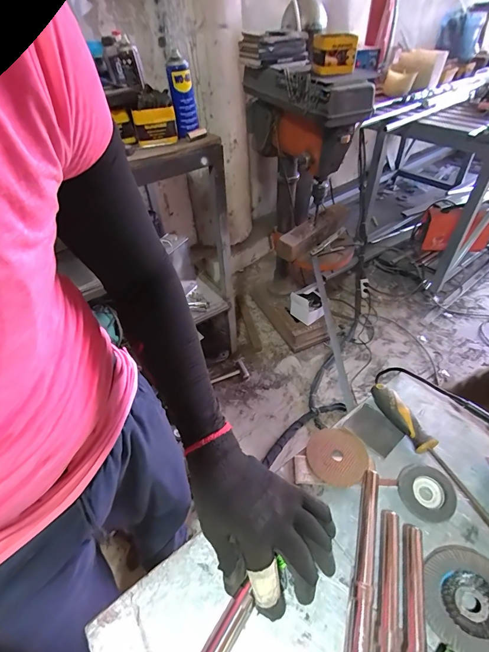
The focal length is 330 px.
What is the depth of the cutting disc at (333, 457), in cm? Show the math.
Edge pixels: (305, 457), (368, 457)
Physical span ≈ 8.7 cm
Span in pixels = 368 - 305 = 63 px
Distance = focal length * physical span / span in pixels = 330 * 8.7 / 63 = 45.6 cm
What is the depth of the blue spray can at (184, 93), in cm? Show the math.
Edge pixels: (173, 49), (189, 133)
Physical span ≈ 23.9 cm
Span in pixels = sqrt((189 - 173)^2 + (133 - 49)^2) = 86 px
Distance = focal length * physical span / span in pixels = 330 * 23.9 / 86 = 91.7 cm
